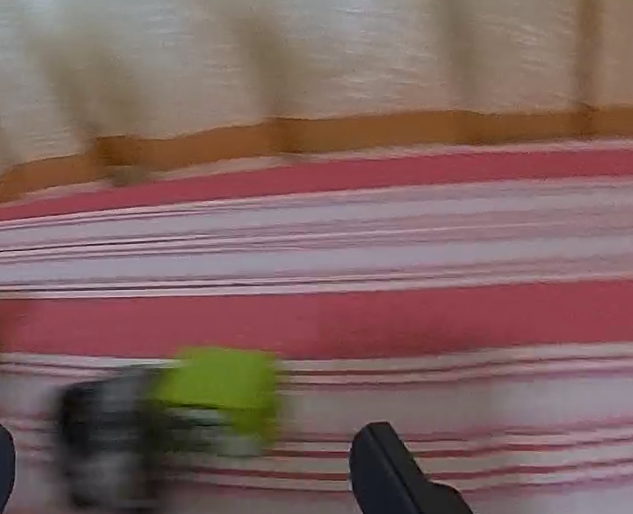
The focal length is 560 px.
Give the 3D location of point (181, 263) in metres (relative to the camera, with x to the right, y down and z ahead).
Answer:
(-0.087, 0.004, 0.351)

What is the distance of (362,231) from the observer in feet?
1.170

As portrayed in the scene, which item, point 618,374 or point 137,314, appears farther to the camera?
point 137,314

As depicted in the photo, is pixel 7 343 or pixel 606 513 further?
pixel 7 343

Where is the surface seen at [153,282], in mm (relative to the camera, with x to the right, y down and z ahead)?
(-102, 16, 336)

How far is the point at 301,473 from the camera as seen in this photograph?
8.05 inches

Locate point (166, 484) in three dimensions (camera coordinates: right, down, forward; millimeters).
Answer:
(-57, 92, 203)

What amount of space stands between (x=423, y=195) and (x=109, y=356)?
0.236 m

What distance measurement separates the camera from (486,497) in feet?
0.607

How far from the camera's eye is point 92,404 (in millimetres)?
200

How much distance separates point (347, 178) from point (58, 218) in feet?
0.801

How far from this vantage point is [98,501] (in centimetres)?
19.2

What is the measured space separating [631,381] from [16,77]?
47.4cm

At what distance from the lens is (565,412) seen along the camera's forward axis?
0.701 ft

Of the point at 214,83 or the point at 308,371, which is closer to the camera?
the point at 308,371

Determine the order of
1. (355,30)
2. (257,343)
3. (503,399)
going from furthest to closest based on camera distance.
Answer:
1. (355,30)
2. (257,343)
3. (503,399)

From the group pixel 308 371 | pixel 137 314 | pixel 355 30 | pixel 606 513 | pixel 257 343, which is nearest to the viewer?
pixel 606 513

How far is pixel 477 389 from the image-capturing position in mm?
232

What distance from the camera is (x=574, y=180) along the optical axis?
384mm

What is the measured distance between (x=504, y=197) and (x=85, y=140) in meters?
0.343

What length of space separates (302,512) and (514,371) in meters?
0.115

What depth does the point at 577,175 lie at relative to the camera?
38.8cm

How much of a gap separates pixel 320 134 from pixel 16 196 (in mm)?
288
